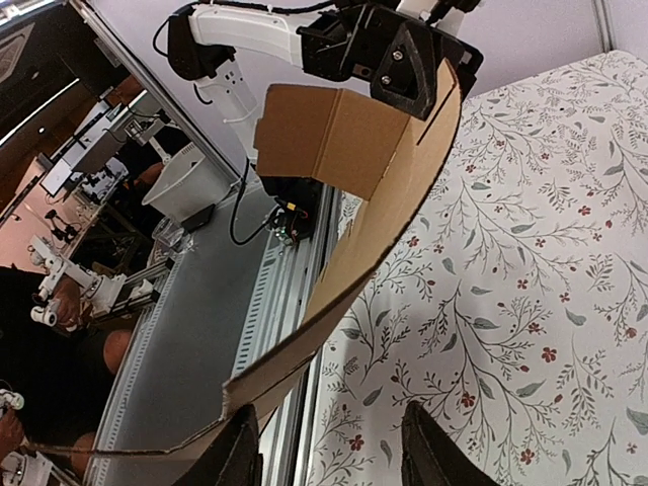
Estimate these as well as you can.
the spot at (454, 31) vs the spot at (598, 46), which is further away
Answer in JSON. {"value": "spot at (598, 46)"}
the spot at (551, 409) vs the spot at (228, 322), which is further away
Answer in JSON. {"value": "spot at (228, 322)"}
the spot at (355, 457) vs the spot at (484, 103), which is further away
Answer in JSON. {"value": "spot at (484, 103)"}
